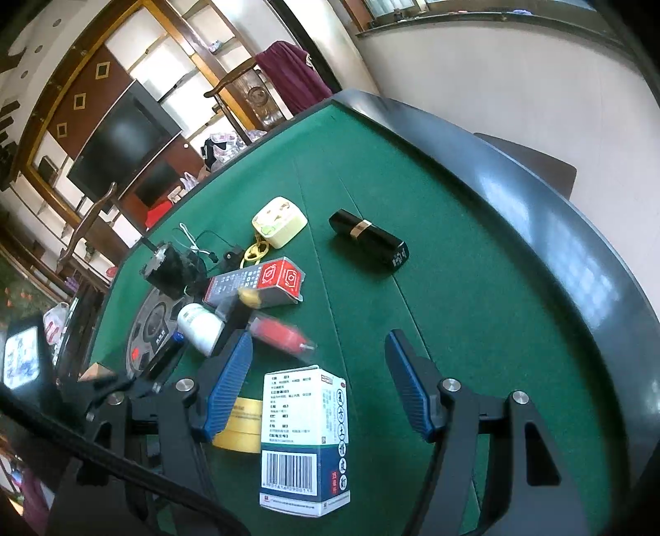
Give a pixel on the table, and its distance along the optical axis in centimeters.
(x=473, y=288), 12.8 cm

Along the viewing direction, how far away is the point at (x=407, y=255), in centimeters? Digits only.
16.2

nearer the camera? the yellow tape roll @ (x=242, y=424) or the point at (x=418, y=138)
yellow tape roll @ (x=242, y=424)

which one closer to camera, the point at (x=246, y=189) or the point at (x=410, y=279)?
point at (x=410, y=279)

Point to a cream case, then give the depth in centimeters.
(x=279, y=221), 23.6 cm

